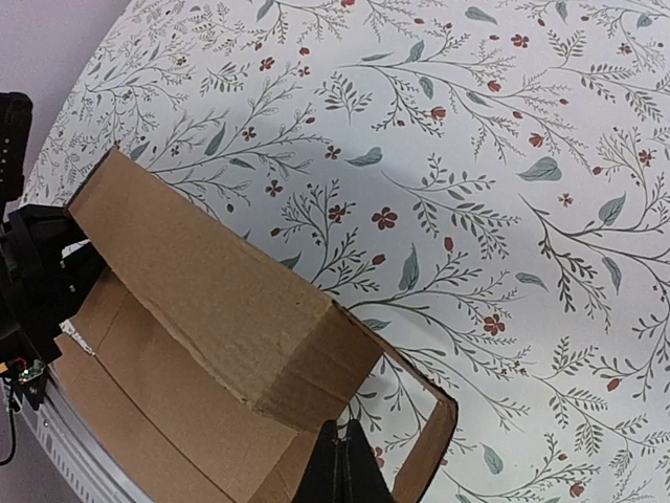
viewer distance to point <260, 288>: 12.9 cm
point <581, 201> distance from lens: 21.1 cm
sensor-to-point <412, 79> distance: 26.5 cm
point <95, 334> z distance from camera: 23.7 cm
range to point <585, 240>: 20.6 cm
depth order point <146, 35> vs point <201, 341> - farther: point <146, 35>
